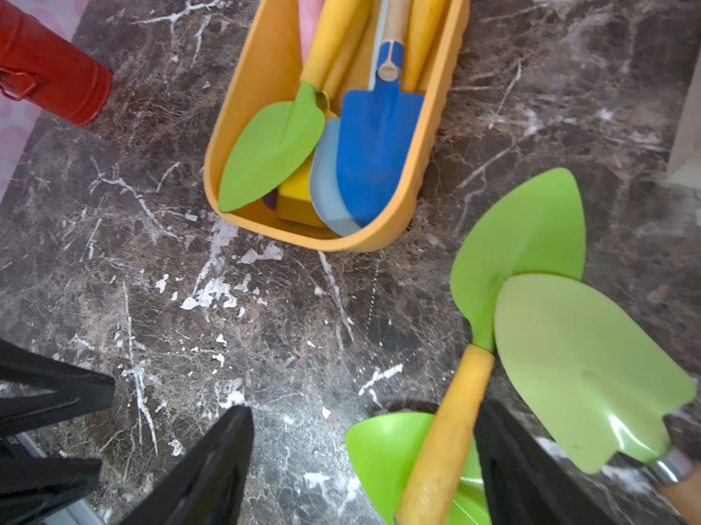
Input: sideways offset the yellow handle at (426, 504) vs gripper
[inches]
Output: 1.4 in to the right
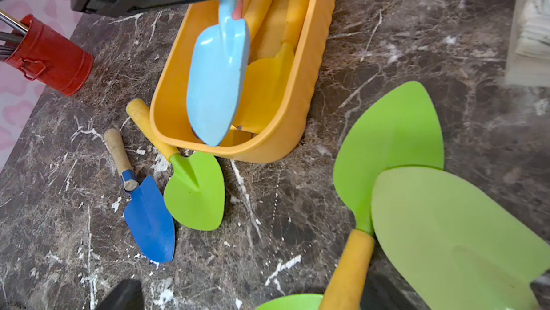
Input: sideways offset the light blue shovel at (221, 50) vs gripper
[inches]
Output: 0.8 in to the left
